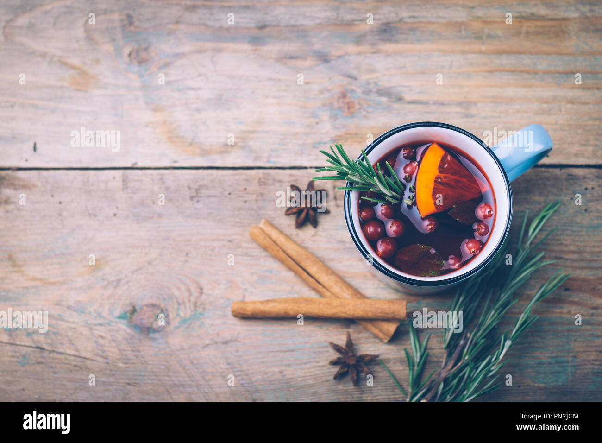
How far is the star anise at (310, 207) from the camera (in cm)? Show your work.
Opposite edges: (313, 180), (313, 228)
Actual size: about 3.1 cm
Size in pixels = 228 - 180 = 48 px
Focal length: about 880 px
Depth = focal length * actual size / size in pixels = 880 * 3.1 / 48 = 56.8 cm
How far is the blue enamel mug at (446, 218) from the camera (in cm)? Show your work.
Opposite edges: (362, 152), (550, 152)
Actual size: about 10.7 cm
Size in pixels = 550 - 362 = 188 px
Depth = focal length * actual size / size in pixels = 880 * 10.7 / 188 = 50.1 cm
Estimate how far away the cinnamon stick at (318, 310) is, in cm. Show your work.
Opposite edges: (231, 307), (406, 310)
Actual size: about 11.1 cm
Size in pixels = sqrt((406 - 231)^2 + (310 - 307)^2) = 175 px
Depth = focal length * actual size / size in pixels = 880 * 11.1 / 175 = 55.8 cm
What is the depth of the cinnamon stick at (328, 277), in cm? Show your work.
Opposite edges: (255, 226), (392, 334)
Actual size: about 11.2 cm
Size in pixels = sqrt((392 - 255)^2 + (334 - 226)^2) = 174 px
Depth = focal length * actual size / size in pixels = 880 * 11.2 / 174 = 56.6 cm
